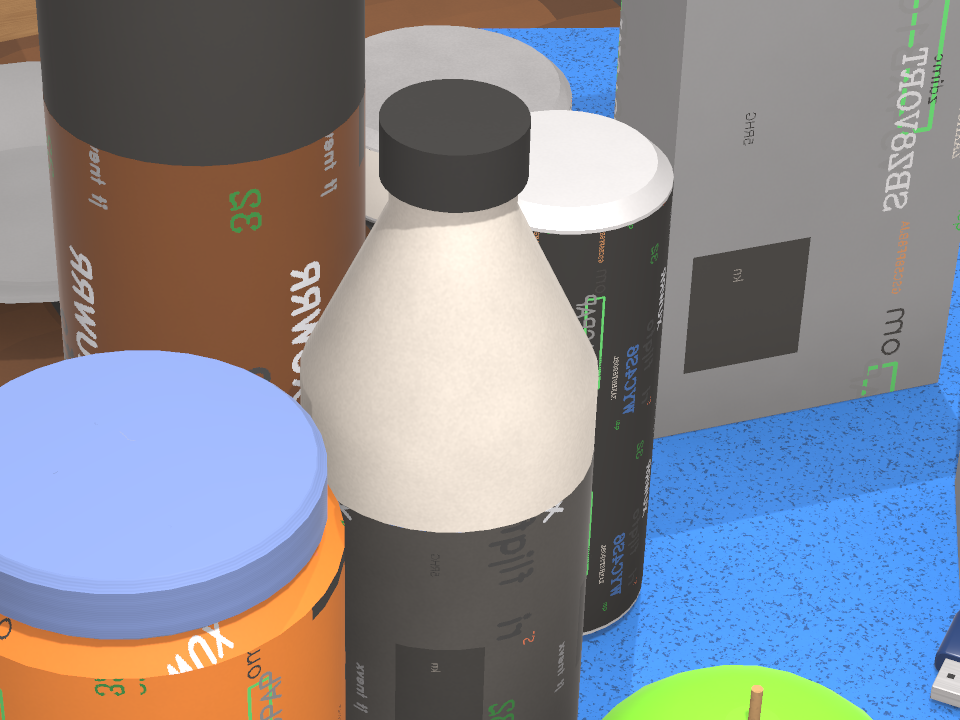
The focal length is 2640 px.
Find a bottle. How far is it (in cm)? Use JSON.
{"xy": [457, 427], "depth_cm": 52.9}
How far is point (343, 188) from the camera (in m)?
0.623
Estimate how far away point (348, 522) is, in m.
0.549
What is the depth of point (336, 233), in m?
0.627
